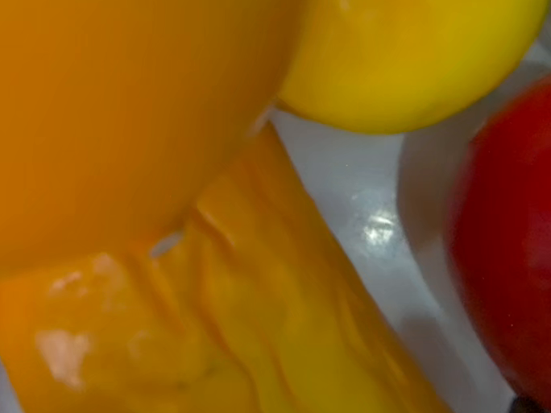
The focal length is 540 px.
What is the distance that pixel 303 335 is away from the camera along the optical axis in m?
0.076

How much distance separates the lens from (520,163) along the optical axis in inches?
3.20

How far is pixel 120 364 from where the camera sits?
7.5cm

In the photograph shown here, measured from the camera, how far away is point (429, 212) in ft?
0.384

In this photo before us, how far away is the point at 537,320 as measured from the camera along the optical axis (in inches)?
3.24

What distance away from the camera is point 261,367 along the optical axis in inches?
2.95

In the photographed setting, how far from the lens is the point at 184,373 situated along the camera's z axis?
7.5 centimetres

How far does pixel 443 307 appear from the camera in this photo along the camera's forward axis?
0.120m

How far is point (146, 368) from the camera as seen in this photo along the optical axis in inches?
2.95
